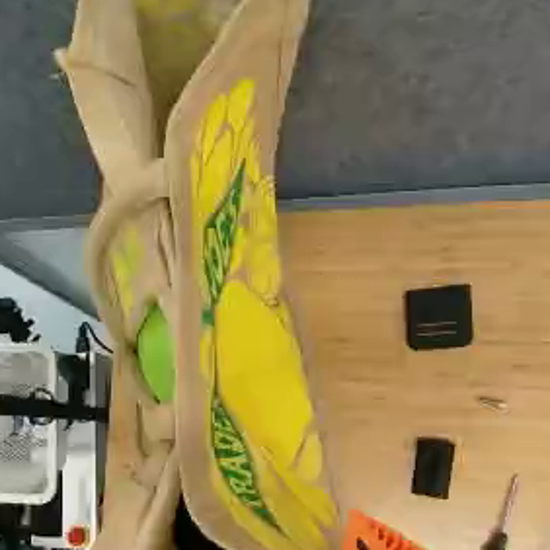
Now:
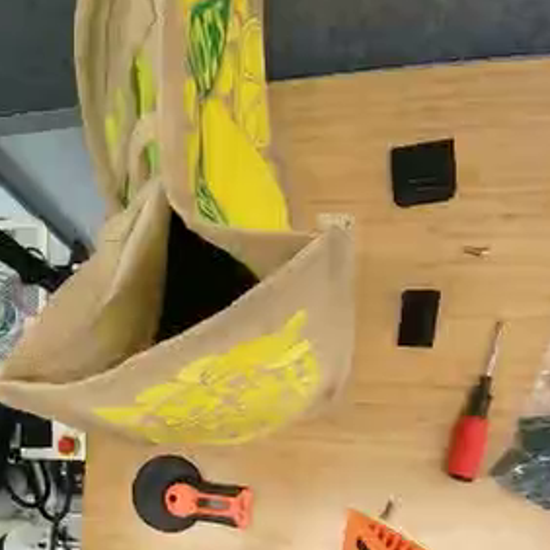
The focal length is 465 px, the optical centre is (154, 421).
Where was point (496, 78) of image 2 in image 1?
[516, 219]
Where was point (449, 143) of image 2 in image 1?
[466, 288]
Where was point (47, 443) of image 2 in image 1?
[57, 533]
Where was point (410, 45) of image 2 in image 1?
[427, 176]
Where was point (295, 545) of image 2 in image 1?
out of view
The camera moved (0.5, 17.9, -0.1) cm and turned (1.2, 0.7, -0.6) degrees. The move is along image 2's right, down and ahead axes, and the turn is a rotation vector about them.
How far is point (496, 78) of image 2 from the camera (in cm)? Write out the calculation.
In image 1: (516, 219)
Lens distortion: too large to triangulate
Depth by eye ~ 49.9 cm
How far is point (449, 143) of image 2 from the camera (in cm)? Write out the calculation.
In image 1: (466, 288)
Lens distortion: too large to triangulate
Depth by eye ~ 50.3 cm
